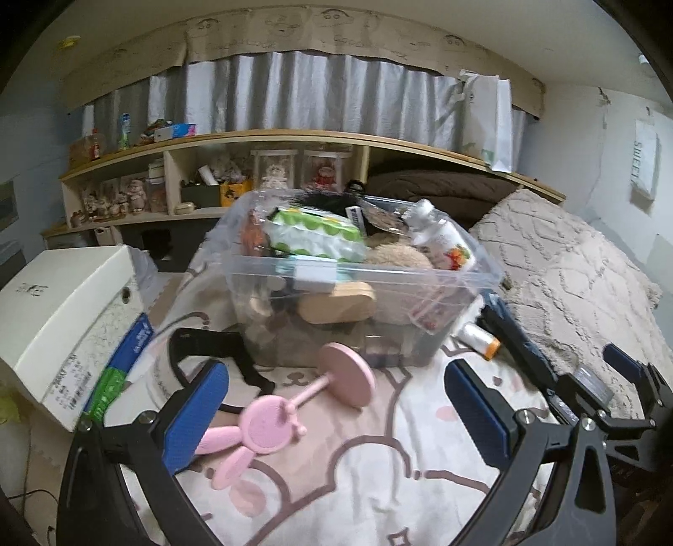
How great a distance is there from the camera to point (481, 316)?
474 mm

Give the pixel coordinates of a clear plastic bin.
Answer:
(420, 279)

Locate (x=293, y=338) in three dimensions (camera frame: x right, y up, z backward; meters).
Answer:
(-0.053, -0.067, -0.337)

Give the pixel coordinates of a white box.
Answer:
[63,302]

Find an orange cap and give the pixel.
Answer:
[492, 348]

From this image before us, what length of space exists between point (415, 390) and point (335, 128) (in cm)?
106.2

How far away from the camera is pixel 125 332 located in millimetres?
302

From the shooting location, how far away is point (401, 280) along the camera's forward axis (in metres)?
0.26

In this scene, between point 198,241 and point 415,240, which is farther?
point 198,241

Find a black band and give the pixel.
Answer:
[202, 340]

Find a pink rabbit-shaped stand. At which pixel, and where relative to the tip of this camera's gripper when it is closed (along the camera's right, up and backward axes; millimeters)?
(269, 424), offset (-70, -114, -116)

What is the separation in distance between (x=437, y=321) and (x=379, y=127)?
974 mm

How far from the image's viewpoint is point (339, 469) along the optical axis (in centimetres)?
24.2

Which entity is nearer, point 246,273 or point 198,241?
point 246,273

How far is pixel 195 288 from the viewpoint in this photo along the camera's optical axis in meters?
0.48

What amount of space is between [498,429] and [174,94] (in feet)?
4.54

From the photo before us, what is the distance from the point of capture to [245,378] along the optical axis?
1.099 feet

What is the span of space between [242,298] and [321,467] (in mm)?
222

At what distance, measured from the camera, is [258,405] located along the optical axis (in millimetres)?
243

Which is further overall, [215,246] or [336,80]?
[336,80]

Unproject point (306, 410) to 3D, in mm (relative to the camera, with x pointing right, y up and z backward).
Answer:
(-36, -161, -309)

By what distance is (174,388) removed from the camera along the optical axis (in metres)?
0.21
